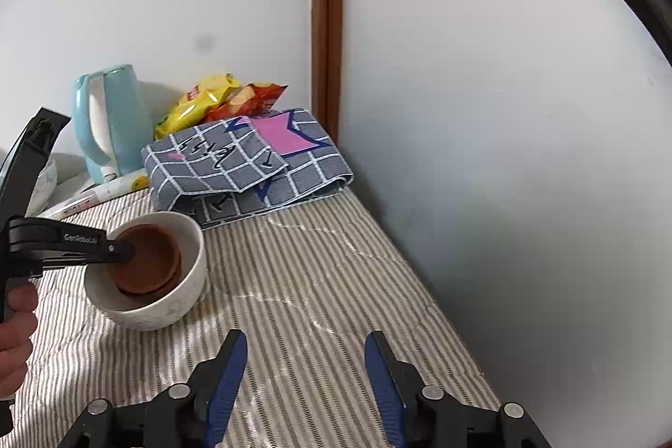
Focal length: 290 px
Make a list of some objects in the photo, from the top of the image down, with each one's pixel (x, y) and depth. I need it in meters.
1. yellow snack bag: [211, 92], 0.411 m
2. red snack bag: [255, 99], 0.394 m
3. light blue kettle: [113, 123], 0.340 m
4. gray plaid cloth: [215, 174], 0.346 m
5. white ceramic bowl: [130, 312], 0.182 m

